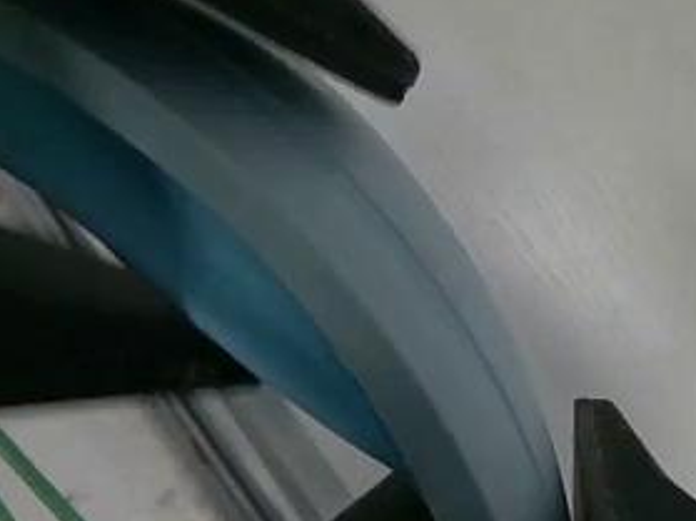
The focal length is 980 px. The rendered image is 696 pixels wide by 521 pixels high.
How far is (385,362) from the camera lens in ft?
0.28

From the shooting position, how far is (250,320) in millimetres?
98

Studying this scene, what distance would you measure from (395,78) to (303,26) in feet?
0.05

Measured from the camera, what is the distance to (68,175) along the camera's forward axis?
9.9cm

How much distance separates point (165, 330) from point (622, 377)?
8.02 inches

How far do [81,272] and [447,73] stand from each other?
7.68 inches

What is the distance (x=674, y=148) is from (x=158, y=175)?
19.8 cm

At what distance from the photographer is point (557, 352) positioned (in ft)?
0.92

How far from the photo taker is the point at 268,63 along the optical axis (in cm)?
11.0

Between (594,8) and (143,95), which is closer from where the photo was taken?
(143,95)

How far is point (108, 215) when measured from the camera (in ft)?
0.33

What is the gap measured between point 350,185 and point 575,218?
0.18 m

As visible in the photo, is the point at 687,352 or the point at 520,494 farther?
the point at 687,352

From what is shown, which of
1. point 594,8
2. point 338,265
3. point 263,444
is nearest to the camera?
point 338,265

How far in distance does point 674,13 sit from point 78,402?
0.698 ft

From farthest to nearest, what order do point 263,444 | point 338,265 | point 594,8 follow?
point 263,444 > point 594,8 > point 338,265

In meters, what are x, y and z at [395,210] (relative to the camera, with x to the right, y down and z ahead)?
(0.005, -0.005, 0.107)

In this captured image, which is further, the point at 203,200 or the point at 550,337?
the point at 550,337

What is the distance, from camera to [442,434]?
0.284ft

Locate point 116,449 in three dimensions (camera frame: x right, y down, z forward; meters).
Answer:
(-0.073, 0.061, 0.332)

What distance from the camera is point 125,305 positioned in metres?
0.10

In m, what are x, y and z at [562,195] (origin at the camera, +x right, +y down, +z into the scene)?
(0.061, -0.018, 0.274)

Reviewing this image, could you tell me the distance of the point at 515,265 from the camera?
0.28 m
